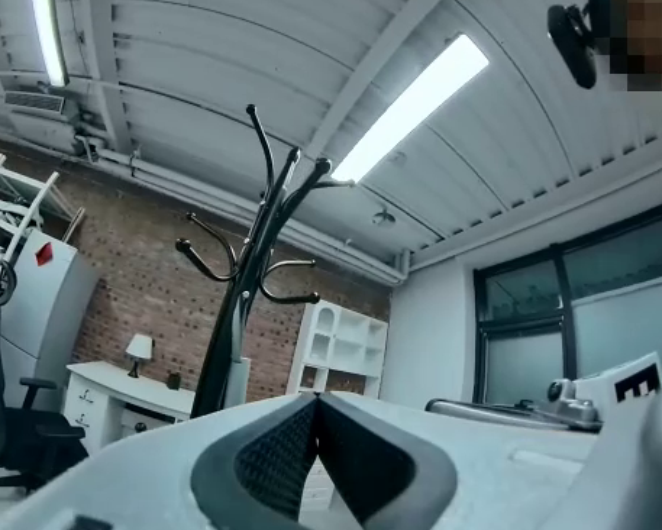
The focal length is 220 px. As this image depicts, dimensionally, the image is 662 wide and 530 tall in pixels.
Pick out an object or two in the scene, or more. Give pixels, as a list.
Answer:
- stand (261, 283)

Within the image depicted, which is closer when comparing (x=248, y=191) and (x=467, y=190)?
(x=467, y=190)

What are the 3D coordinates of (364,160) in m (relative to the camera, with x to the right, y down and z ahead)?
(0.228, -0.713, 1.423)

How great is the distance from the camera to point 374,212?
2.406 metres

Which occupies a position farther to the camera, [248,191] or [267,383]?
[248,191]

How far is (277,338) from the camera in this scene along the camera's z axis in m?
2.179

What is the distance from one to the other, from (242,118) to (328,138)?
2.547 ft

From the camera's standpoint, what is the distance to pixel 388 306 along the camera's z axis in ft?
10.035

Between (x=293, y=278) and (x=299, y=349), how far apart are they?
814 millimetres

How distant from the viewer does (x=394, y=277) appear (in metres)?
2.780

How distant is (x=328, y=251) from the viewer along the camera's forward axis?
2544mm

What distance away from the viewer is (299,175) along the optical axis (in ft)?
6.147

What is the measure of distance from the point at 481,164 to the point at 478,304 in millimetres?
1505

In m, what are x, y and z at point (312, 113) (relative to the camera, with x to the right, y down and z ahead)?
(-0.129, -1.160, 1.511)

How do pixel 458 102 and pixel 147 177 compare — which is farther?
pixel 147 177

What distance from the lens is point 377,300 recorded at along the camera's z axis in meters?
2.994

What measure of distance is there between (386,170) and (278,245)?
1440 millimetres

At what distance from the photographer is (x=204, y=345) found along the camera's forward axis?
1.818m
